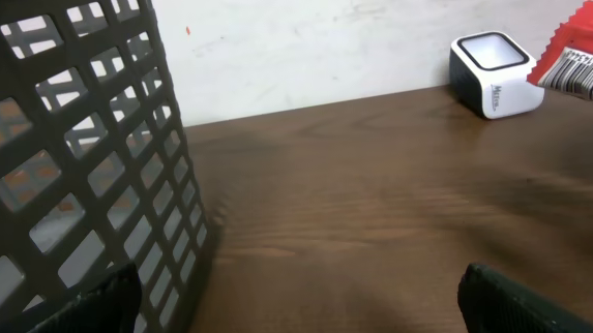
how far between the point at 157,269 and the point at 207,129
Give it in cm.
That's roughly 40.1 cm.

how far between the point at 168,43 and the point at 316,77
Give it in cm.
That's roughly 24.9 cm.

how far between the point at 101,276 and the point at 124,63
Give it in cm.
That's roughly 14.7 cm.

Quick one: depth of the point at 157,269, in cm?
I'd estimate 22.5 cm.

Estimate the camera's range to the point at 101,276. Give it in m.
Estimated at 0.085 m.

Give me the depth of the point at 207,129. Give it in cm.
Maybe 59.8 cm.

